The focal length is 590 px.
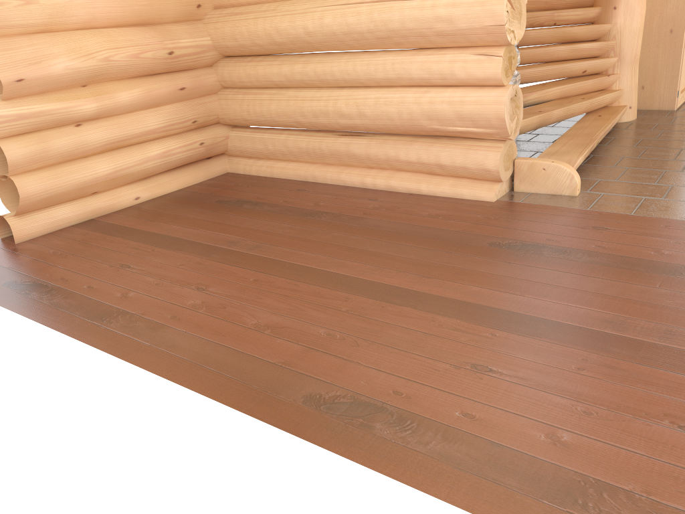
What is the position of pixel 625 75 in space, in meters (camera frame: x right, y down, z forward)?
(3.30, -2.11, 6.90)

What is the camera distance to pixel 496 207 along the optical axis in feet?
15.1

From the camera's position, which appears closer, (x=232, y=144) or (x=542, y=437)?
(x=542, y=437)

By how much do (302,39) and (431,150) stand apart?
153cm

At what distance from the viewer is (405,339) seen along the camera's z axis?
9.56 feet

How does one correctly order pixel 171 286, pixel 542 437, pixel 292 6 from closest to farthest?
pixel 542 437
pixel 171 286
pixel 292 6

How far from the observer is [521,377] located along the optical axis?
2540 millimetres

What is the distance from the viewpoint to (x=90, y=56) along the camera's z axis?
494 centimetres

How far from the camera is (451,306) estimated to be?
3.18 meters

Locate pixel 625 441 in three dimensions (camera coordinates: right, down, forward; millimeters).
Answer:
(1016, 662, 2132)

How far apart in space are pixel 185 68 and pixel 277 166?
1301 mm

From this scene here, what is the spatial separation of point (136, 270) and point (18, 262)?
1050 mm

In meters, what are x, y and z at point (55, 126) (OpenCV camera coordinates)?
(-2.40, -1.09, 4.95)

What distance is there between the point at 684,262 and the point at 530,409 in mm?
1752

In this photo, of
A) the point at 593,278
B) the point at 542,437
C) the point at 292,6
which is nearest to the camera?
the point at 542,437

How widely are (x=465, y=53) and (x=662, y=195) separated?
185 cm

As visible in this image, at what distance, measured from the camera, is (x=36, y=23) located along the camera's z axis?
467cm

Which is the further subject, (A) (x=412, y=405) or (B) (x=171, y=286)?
(B) (x=171, y=286)

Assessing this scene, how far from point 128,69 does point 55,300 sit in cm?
250

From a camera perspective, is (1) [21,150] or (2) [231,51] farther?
(2) [231,51]

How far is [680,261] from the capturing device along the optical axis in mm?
3452

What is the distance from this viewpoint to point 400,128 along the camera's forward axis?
5.07 metres

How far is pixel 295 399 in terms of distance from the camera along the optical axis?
8.33 feet
